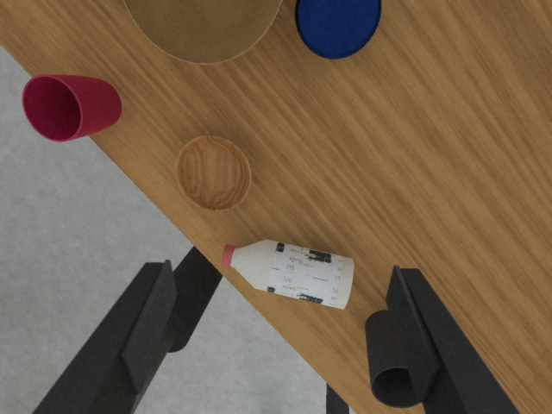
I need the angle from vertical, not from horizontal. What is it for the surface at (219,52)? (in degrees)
28°.
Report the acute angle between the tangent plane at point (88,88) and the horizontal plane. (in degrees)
88°.
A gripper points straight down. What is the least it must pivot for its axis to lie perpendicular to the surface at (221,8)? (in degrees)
0°.
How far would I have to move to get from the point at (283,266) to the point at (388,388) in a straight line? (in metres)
0.210 m.
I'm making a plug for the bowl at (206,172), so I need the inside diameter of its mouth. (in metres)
0.094 m.
